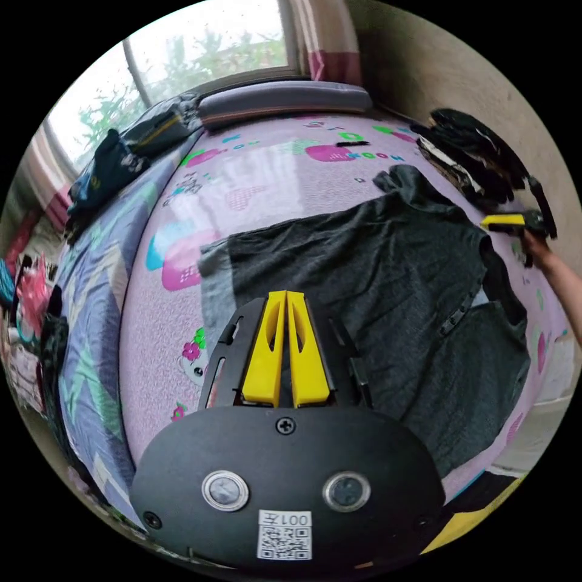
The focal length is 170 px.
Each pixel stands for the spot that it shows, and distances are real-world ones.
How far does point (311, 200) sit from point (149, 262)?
15.33 inches

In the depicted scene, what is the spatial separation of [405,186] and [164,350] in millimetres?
602

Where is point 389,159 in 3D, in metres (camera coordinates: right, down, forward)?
(0.302, -0.429, 0.388)

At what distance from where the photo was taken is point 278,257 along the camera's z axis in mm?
268

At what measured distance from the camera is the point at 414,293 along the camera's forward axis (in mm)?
236

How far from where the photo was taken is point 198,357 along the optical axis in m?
0.223

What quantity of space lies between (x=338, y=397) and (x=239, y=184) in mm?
478

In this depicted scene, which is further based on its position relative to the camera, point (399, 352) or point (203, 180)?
point (203, 180)

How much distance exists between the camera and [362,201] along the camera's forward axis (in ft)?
1.020

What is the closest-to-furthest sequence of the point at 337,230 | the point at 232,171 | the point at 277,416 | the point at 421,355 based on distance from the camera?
the point at 277,416
the point at 421,355
the point at 337,230
the point at 232,171

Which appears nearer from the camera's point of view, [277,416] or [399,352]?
[277,416]

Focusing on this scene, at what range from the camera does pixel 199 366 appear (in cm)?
21.8

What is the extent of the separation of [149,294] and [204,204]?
9.90 inches

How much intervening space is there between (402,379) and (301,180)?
0.444m

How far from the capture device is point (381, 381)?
8.05 inches

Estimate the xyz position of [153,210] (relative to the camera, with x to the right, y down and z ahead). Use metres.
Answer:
(-0.451, -0.271, 0.394)

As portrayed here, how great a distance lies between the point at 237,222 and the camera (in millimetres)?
314

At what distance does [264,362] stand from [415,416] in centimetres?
26.7

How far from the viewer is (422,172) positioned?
1.201 ft

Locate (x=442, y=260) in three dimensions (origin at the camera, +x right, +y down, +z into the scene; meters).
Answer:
(0.285, -0.066, 0.251)

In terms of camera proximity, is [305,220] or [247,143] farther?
[247,143]

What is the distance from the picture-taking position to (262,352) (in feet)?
0.257

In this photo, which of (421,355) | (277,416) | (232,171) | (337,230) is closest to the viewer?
(277,416)
